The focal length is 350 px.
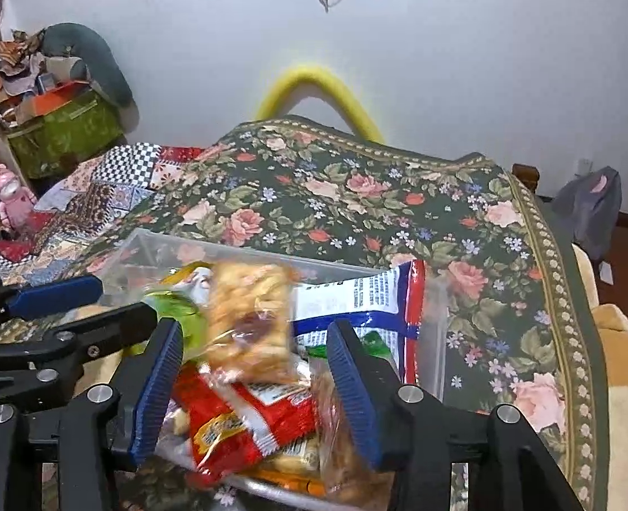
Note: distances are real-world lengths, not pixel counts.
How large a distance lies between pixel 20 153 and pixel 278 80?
1.283m

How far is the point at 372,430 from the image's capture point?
72 mm

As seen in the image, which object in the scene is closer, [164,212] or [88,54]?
[164,212]

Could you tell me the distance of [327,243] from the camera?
0.387 metres

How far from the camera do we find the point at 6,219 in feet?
2.405

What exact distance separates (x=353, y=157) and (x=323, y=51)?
0.853m

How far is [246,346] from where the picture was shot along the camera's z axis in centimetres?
18.1

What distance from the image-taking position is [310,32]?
112.5 centimetres

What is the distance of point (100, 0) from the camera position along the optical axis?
1058mm

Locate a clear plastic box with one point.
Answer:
(433,321)

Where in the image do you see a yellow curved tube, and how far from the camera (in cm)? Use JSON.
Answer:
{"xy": [329, 84], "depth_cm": 124.9}

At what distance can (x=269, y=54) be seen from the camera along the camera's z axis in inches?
47.60

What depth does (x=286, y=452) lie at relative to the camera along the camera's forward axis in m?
0.170

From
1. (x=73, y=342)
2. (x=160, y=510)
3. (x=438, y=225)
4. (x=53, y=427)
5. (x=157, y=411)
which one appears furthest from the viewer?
(x=438, y=225)

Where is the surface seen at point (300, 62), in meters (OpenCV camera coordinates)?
(-0.029, -0.756, 1.216)

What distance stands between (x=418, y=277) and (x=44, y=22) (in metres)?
2.154

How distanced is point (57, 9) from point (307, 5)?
1333mm

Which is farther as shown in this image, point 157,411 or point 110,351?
point 110,351

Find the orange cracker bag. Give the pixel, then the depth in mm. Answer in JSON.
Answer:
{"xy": [251, 315], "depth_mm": 191}

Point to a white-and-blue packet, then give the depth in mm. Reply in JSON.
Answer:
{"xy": [363, 299], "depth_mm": 207}

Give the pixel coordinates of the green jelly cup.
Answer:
(179, 315)

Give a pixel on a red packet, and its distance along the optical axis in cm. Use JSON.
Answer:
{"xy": [246, 422], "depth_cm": 16.2}

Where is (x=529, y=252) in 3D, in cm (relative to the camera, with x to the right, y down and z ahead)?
(26.9, -0.1, 36.8)
